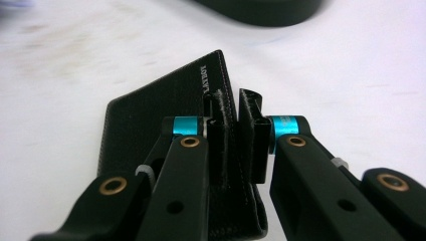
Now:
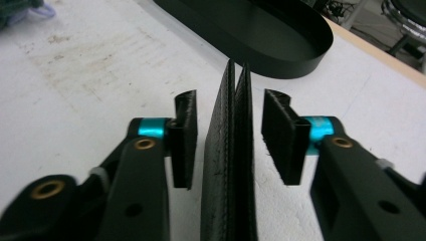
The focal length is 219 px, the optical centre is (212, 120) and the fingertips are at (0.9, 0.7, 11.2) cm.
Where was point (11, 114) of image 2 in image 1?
out of view
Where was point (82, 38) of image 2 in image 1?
[58, 23]
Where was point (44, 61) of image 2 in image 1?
[24, 53]
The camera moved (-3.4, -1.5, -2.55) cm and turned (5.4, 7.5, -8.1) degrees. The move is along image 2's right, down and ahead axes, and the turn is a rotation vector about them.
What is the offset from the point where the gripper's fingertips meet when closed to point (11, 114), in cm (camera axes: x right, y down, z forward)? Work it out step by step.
Match in image 1: out of view, so can't triangulate
Depth by eye: about 18.8 cm
Right of the camera = (x - centre x) * depth / focal length = (11 - 212) * 18.8 / 219 = -17.3 cm
Down from the camera = (y - centre y) * depth / focal length = (114 - 120) * 18.8 / 219 = -0.5 cm
From the fingertips = (right, down, depth) - fingertips = (-17.3, -0.5, 18.8) - (0.9, 0.7, 11.2) = (-18.2, -1.2, 7.6) cm
Between the fingers? no
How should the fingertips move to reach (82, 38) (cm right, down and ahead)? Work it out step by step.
Match in image 1: (58, 23)
Lens distortion: small
Corrected for the turn = (58, 23) rotated by (-5.4, -7.5, 8.1) degrees = (34, 15)
Shift in x = 34 - 82 = -48 px
Pixels from centre = 34 - 212 = -178 px
Depth = (focal length * move right - pixels from centre * move ahead) / shift = (219 * (-3.4) - (-178) * (-2.55)) / (-48) = (-744.6 - 453.9) / (-48) = -1198.5 / (-48) = 25.0 cm
Right of the camera: about -15.0 cm
Down from the camera: about -9.4 cm
From the fingertips = (right, down, depth) - fingertips = (-15.0, -9.4, 25.0) - (0.9, 0.7, 11.2) = (-15.9, -10.1, 13.8) cm
Between the fingers? no
